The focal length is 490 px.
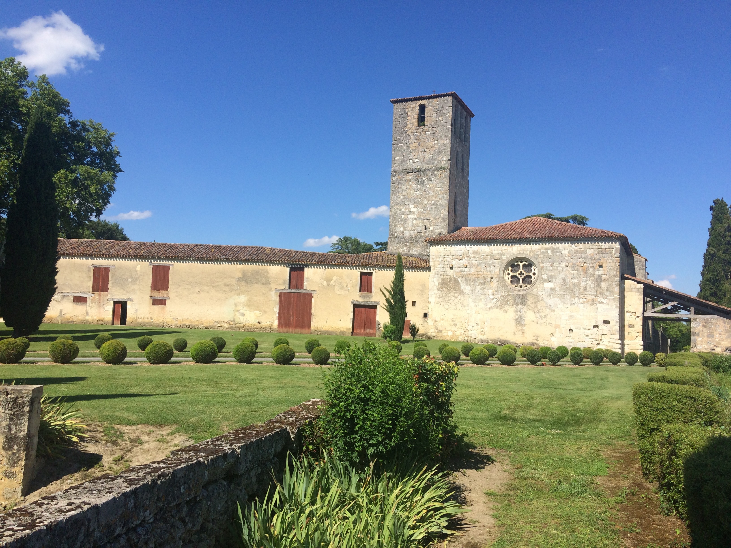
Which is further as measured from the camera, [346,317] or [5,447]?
[346,317]

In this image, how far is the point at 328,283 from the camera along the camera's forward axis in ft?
100

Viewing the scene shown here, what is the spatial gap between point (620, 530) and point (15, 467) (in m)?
6.83

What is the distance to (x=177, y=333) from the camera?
81.7 feet

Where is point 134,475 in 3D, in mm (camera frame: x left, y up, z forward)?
(1573, -1374, 3361)

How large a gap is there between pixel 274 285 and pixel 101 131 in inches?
652

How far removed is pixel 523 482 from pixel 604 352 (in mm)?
20436

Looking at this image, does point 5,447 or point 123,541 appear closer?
point 123,541

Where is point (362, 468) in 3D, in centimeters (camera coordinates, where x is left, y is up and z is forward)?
(3, -210, 534)

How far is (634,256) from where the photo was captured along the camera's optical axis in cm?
3622

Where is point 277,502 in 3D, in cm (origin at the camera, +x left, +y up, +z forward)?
(81, -210, 452)

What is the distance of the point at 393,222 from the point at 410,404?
29167mm

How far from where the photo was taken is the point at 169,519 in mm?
3479

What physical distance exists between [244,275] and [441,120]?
1631 centimetres

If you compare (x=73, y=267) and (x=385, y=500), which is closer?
(x=385, y=500)

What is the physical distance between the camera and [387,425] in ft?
16.7

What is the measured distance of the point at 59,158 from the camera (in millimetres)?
31234

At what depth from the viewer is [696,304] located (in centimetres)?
2591

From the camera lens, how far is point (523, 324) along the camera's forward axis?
2795 cm

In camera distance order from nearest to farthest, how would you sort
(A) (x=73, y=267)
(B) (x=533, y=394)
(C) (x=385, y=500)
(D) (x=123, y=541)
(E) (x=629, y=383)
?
(D) (x=123, y=541) < (C) (x=385, y=500) < (B) (x=533, y=394) < (E) (x=629, y=383) < (A) (x=73, y=267)

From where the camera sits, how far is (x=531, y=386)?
1394 centimetres

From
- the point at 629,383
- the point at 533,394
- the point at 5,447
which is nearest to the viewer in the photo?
the point at 5,447

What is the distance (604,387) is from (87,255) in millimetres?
28630
